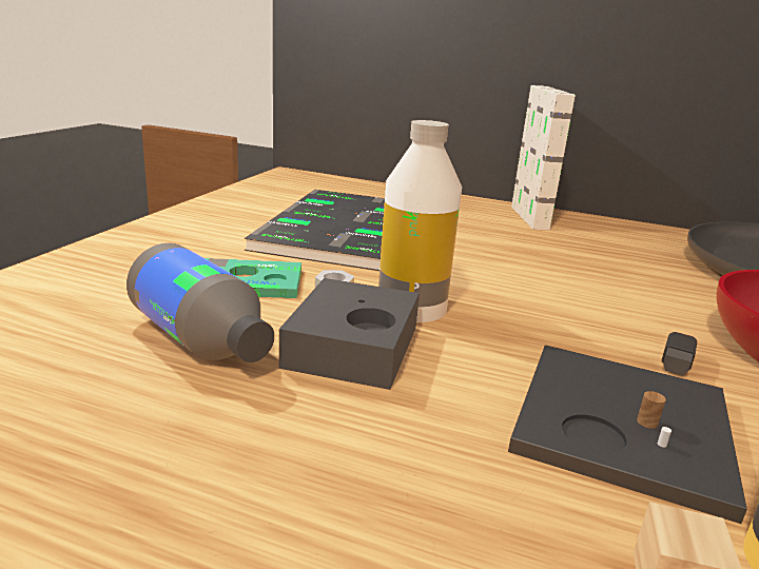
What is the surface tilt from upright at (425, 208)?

About 0 degrees.

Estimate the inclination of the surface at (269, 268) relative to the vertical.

About 90 degrees.

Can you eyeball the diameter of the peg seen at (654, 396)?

About 1.3cm.

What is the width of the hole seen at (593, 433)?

About 3.9cm.

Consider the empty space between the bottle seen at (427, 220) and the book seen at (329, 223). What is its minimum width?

About 5.0cm.

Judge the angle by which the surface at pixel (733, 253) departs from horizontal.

About 0 degrees.

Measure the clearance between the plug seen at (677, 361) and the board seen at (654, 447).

About 2.1cm.

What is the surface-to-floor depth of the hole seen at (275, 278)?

About 0.4cm.

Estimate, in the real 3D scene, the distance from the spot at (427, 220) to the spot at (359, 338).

About 12.3cm.

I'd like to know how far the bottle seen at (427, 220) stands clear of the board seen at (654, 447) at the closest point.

About 9.6cm.

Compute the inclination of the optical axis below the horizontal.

About 23 degrees.

